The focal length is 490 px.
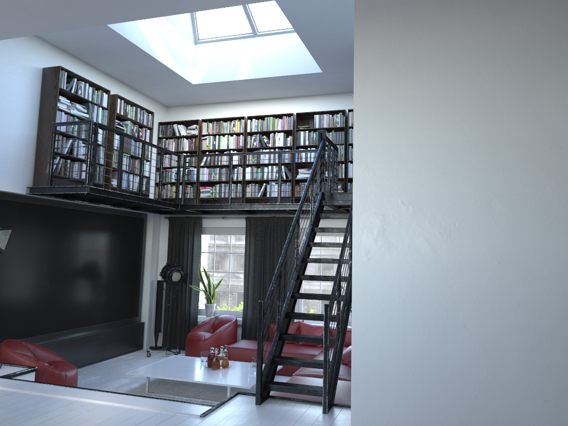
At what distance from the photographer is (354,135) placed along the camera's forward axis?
3.57 m

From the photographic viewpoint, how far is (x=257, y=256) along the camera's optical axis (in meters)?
8.47

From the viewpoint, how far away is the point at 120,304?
829cm

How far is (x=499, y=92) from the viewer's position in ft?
10.8

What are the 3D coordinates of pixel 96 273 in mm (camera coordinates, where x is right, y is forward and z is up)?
(-2947, 7738, -1258)

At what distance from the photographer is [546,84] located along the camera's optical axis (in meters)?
3.21

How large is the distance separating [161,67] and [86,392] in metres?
4.93

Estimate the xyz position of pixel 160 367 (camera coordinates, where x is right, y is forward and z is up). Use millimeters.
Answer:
(-1609, 6410, -2272)

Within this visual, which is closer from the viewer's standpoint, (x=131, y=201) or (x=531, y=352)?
(x=531, y=352)

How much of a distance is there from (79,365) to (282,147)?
15.2 ft

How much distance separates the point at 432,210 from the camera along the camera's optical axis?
3336mm

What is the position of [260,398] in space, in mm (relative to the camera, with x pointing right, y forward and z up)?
(-188, 4015, -1677)

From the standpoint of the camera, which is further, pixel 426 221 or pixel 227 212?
pixel 227 212

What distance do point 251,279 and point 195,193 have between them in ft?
6.01

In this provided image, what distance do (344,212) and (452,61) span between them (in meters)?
4.62

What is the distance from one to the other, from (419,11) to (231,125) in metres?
5.59

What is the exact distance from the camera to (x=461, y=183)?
3301 millimetres

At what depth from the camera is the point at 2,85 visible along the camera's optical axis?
6000 millimetres

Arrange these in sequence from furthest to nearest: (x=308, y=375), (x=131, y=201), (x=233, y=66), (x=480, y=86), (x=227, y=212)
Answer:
1. (x=227, y=212)
2. (x=233, y=66)
3. (x=131, y=201)
4. (x=308, y=375)
5. (x=480, y=86)

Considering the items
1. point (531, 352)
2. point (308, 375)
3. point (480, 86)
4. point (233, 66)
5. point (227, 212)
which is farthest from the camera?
point (227, 212)

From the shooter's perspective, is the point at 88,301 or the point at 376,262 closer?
the point at 376,262

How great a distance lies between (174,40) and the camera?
7.67 metres

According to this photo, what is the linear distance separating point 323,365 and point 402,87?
220 cm
